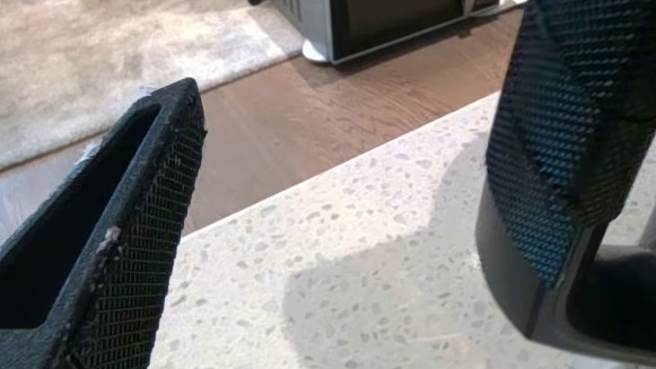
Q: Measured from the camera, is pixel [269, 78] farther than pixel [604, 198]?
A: yes
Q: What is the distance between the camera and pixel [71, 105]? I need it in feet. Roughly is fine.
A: About 5 ft from the camera.
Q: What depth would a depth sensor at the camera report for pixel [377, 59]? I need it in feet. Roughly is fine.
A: Around 5 ft.
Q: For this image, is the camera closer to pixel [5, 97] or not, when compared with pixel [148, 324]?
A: no
